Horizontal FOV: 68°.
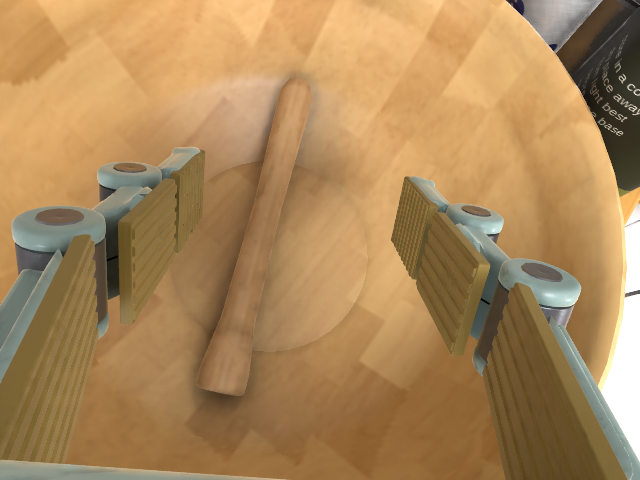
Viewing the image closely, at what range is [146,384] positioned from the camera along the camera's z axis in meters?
0.270

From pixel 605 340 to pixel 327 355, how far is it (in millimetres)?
155

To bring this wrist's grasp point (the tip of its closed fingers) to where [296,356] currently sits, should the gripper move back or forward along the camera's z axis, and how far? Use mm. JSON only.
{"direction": "forward", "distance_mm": 102}

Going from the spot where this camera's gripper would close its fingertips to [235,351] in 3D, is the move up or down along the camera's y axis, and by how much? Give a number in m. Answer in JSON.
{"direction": "down", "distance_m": 0.073}

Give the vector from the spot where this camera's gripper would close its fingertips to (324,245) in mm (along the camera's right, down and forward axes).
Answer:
(10, 15, 129)

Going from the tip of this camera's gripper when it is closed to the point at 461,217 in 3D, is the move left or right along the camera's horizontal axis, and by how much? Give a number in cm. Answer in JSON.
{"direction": "right", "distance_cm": 5.8}

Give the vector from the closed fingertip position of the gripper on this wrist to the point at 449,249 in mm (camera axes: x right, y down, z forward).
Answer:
(50, 14, -43)

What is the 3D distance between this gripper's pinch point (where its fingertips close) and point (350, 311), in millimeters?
134

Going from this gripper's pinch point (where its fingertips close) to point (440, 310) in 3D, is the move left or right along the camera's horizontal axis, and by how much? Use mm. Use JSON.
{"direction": "right", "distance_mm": 47}

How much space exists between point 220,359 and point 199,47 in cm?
19.9

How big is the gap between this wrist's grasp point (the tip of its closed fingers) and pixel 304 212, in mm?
135

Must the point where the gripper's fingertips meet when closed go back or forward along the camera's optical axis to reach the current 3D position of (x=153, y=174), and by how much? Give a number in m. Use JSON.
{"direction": "back", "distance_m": 0.036}

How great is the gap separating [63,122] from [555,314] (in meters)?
0.276

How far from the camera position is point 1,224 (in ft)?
0.823

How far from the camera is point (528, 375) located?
4.00 inches

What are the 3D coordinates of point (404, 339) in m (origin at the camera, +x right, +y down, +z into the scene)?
(0.053, 0.062, 0.297)

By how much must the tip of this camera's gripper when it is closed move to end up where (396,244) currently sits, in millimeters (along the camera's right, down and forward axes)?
(42, 13, 19)

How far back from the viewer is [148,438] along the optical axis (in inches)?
9.69

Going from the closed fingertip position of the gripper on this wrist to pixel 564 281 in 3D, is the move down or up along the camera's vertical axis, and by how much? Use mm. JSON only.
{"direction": "down", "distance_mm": 22}

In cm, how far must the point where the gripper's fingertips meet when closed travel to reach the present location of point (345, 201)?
14.4
